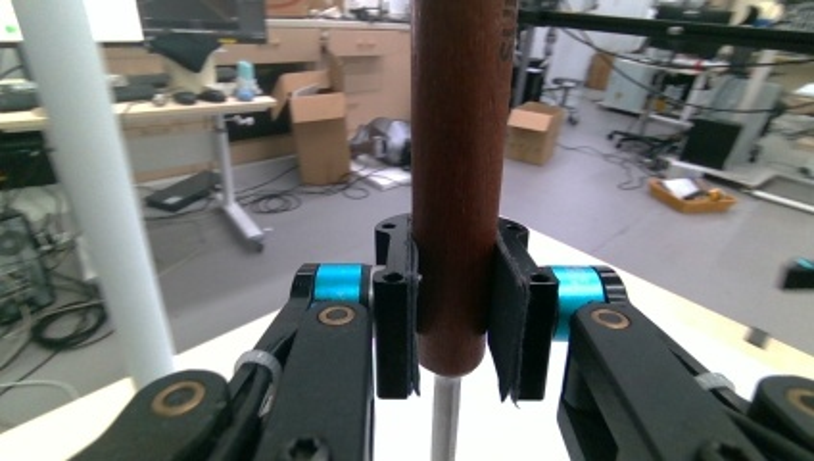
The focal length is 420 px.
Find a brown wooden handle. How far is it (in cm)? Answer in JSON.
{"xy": [461, 29], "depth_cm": 7.5}
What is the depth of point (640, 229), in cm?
228.8
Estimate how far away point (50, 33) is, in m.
0.124
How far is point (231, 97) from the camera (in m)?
1.502
